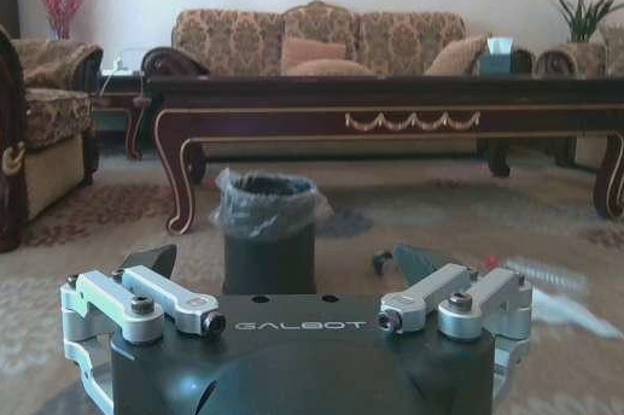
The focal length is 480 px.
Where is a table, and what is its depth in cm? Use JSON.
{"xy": [391, 91], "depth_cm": 152.5}
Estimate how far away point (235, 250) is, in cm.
105.8
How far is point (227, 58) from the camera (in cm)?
324.8
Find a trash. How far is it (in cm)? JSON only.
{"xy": [566, 302], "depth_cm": 107.3}
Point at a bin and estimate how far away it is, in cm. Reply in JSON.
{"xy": [269, 233], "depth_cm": 101.7}
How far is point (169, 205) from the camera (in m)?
1.898
